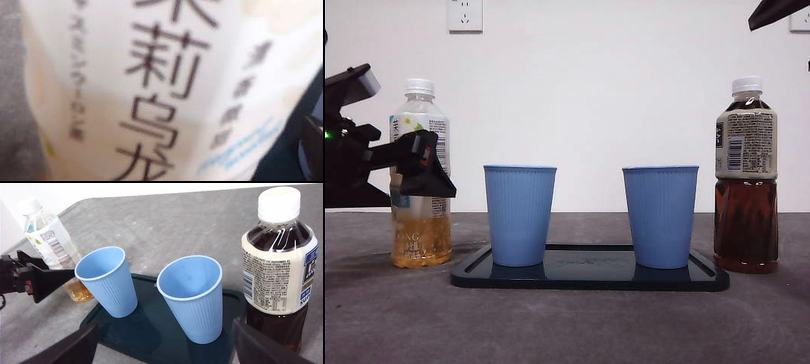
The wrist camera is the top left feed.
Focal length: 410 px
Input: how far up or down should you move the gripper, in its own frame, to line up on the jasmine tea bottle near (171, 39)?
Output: Shift 4.8 centimeters up to line up.
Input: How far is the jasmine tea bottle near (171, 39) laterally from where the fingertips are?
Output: Probably 0.2 centimeters to the right.
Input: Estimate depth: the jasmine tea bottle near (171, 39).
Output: About 6.2 centimeters.
